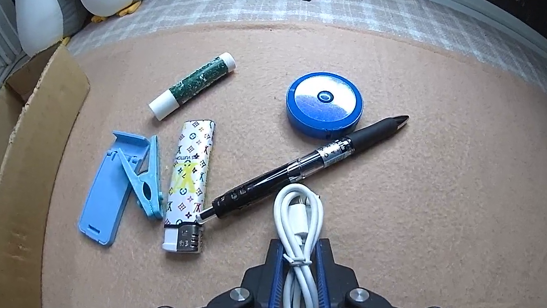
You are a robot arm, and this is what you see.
[request] In the real world, how wide is the round blue tape measure @ 323,102 in inches? Round it. Number only.
[reply] 2
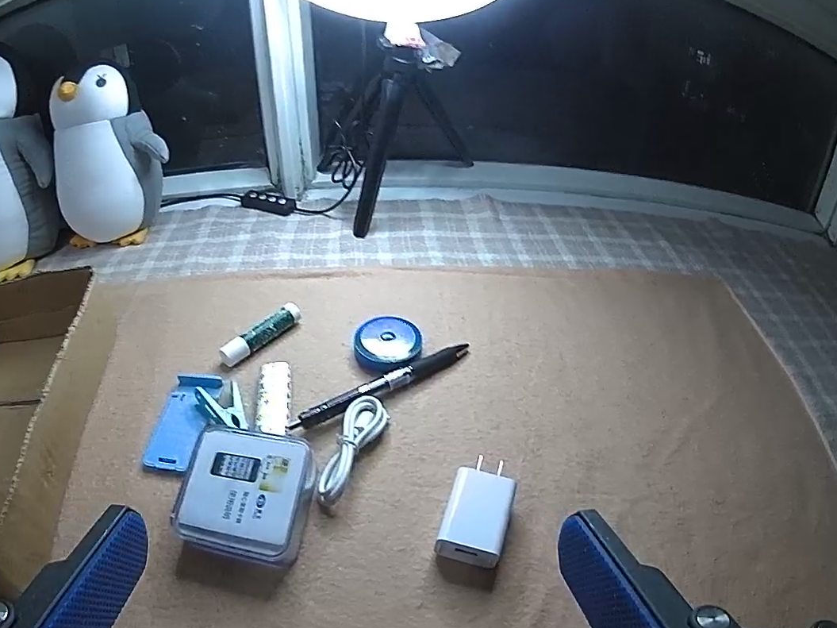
[request] In the real world, how wide is the blue round tape @ 385,343 in inches? Round it. Number only.
[reply] 2
